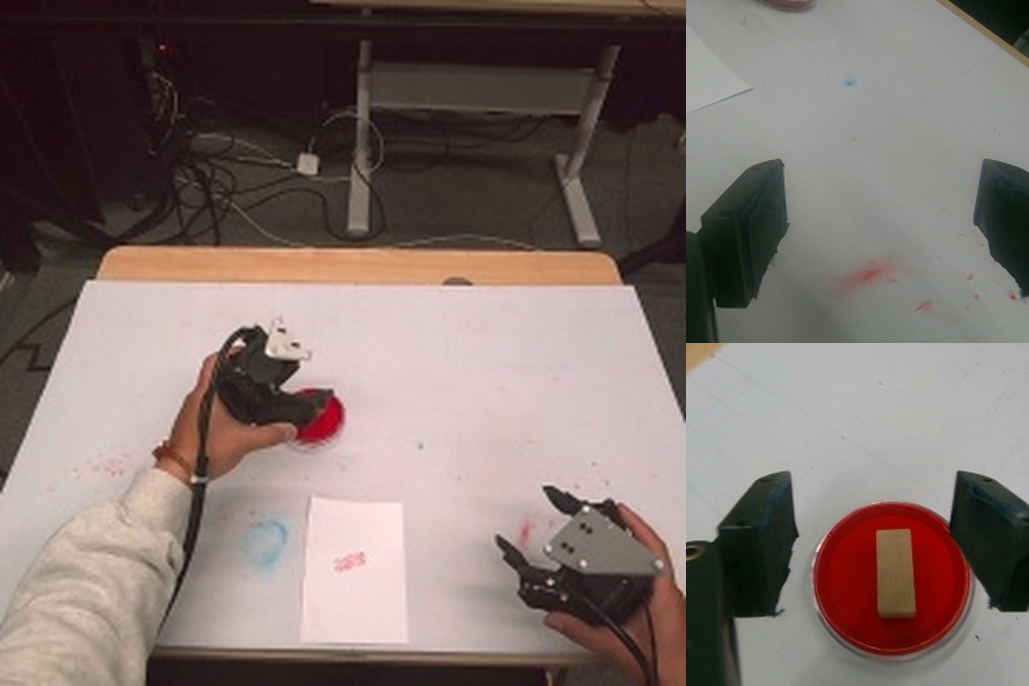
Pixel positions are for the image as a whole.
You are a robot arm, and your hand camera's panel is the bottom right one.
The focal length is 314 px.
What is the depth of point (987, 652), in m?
0.145
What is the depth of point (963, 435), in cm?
19.8
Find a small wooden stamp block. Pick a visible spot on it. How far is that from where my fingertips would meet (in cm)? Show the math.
Where the fingertips would meet: pixel (871, 502), depth ≈ 10.8 cm
Small wooden stamp block: pixel (895, 572), depth ≈ 12.8 cm
Ahead = object depth - fingertip depth = 12.8 - 10.8 = 2.0 cm
Right of the fingertips ≈ 1.1 cm
Down from the fingertips ≈ 2.8 cm
Total distance = √(ahead² + right² + down²) = √(2.0² + 1.1² + 2.8²) = 3.6 cm
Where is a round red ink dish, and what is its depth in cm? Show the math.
Pixel: (841, 587)
Opposite edges: (854, 512), (925, 649)
Size in pixels = √((925 - 854)² + (649 - 512)²) = 154 px
True size ≈ 7.4 cm
Depth = focal length · true size / size in pixels = 314 · 7.4 / 154 = 15.1 cm
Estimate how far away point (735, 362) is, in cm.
25.5
